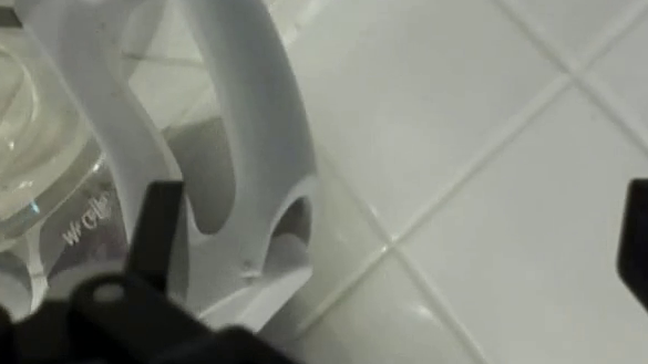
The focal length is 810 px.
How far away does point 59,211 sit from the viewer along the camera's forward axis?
1.252 feet

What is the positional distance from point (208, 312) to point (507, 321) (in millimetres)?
187

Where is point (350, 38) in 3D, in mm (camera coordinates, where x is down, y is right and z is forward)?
(-70, 13, 393)

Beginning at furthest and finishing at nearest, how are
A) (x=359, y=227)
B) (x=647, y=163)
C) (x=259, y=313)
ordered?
(x=359, y=227)
(x=647, y=163)
(x=259, y=313)

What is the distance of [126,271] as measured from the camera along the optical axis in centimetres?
12.3

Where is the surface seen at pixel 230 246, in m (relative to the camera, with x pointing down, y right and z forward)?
(0.016, -0.024, 0.210)

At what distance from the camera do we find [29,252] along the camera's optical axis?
391 mm

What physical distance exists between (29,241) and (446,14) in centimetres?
22.4

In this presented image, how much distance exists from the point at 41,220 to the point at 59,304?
28.0 cm

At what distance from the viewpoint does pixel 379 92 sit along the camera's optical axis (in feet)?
1.269

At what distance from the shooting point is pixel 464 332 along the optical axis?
372mm

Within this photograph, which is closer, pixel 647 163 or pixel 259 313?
pixel 259 313

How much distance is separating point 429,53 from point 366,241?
9.5cm

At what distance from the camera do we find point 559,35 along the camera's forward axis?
0.338 m

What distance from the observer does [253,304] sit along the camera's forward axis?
20.9 centimetres

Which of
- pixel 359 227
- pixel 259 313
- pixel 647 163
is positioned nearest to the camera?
pixel 259 313

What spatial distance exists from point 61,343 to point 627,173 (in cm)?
26.9

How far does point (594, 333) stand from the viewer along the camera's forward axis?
13.52 inches

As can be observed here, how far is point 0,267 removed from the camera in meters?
0.375

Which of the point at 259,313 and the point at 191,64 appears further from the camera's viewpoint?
the point at 191,64

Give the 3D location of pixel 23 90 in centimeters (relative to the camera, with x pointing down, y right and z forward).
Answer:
(-3.5, -11.6, 30.3)

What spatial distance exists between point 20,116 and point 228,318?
15.8 cm
